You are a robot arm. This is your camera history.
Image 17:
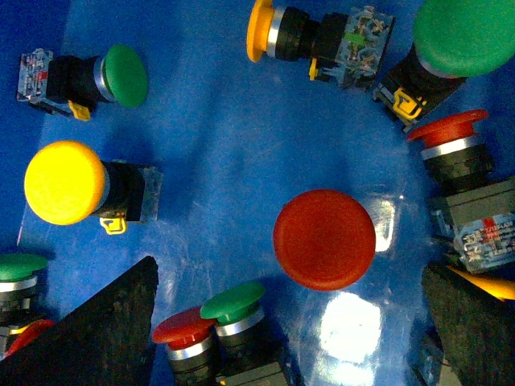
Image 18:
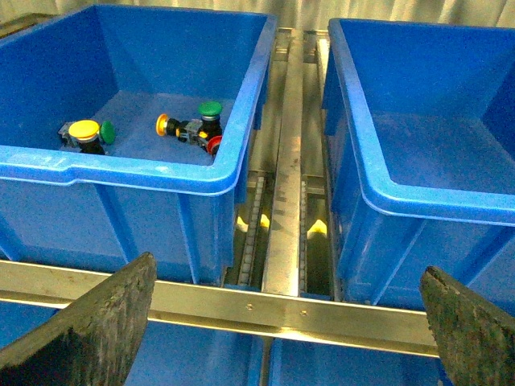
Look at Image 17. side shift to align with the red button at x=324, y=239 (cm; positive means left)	-1.7
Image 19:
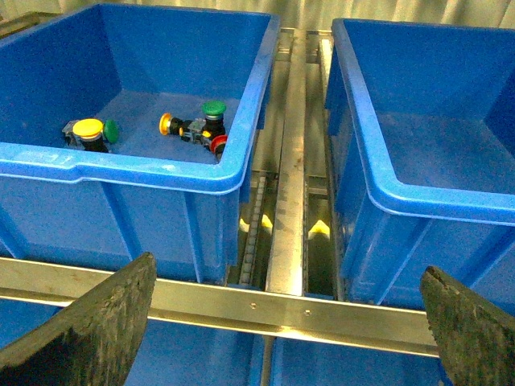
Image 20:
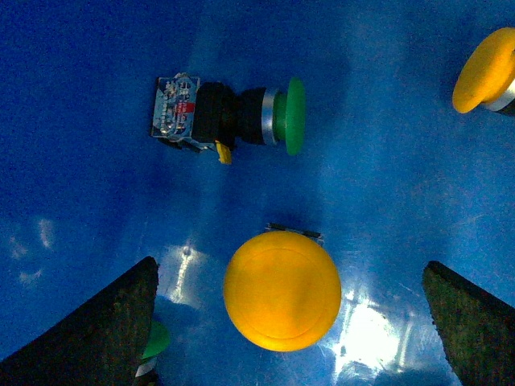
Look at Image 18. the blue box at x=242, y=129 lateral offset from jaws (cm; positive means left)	2.0
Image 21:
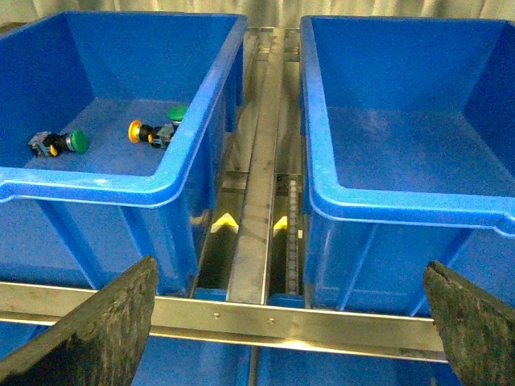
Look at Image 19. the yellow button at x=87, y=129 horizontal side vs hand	left
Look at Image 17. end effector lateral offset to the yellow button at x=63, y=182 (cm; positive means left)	9.5
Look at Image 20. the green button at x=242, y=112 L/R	left
